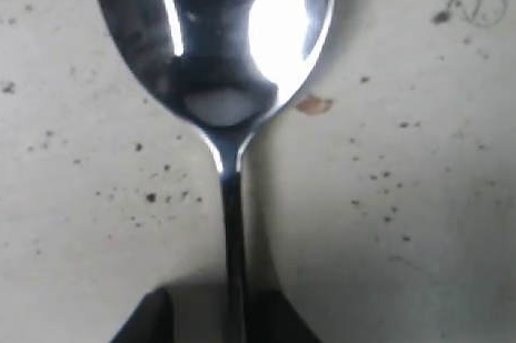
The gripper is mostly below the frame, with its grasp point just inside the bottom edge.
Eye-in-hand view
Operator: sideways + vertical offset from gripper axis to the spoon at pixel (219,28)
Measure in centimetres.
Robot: That's 0.1cm right and 6.5cm up.
